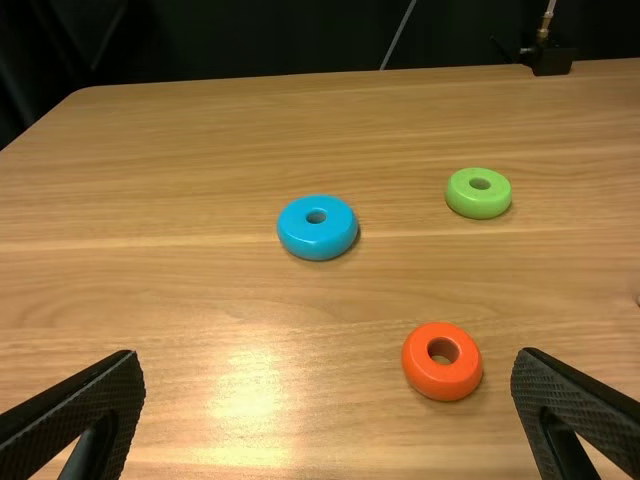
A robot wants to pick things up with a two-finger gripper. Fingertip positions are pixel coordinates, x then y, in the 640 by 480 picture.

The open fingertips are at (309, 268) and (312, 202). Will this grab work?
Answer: Yes

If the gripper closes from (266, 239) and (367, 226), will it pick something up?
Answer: Yes

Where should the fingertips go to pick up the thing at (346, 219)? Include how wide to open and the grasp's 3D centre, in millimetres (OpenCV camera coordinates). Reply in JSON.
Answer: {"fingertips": [[265, 237], [370, 227]], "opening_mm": 83, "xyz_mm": [-4, -4, 309]}

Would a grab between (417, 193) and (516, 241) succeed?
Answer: No

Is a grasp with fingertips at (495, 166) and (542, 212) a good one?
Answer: No

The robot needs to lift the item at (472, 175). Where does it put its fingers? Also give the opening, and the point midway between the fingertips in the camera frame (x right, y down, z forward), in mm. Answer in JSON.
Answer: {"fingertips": [[433, 190], [523, 208]], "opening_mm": 73, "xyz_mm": [129, -33, 328]}

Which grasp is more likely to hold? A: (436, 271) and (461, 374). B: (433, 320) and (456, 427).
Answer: B

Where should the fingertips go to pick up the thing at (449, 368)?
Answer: [[384, 348], [499, 390]]

